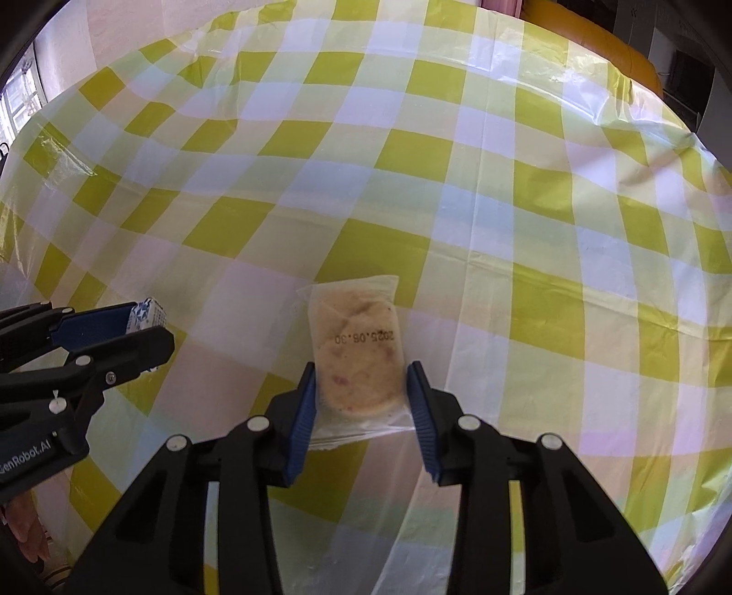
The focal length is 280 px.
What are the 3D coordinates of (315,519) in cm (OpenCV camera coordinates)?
(-2.1, 9.3, 9.3)

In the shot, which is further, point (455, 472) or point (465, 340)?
point (465, 340)

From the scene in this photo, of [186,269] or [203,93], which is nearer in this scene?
[186,269]

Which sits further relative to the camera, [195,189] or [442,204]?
[195,189]

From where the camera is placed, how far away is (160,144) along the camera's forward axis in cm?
22.4

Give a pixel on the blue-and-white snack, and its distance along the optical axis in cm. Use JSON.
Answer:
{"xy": [149, 315], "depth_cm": 10.8}

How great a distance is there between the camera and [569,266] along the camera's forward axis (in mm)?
157

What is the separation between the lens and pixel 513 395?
12.1 centimetres

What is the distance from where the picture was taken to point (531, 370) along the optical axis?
127 mm

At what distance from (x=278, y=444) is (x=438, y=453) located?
0.046 metres

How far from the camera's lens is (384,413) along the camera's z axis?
0.108 m

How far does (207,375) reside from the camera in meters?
0.126

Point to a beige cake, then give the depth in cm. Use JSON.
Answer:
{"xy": [357, 352], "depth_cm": 11.7}

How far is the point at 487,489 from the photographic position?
50mm

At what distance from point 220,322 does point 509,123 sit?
11.51 inches

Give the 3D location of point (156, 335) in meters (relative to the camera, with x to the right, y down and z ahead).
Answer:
(-0.091, 0.015, 0.098)

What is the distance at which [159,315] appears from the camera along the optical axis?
117 millimetres

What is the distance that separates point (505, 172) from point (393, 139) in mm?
99

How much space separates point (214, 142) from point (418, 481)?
334 millimetres
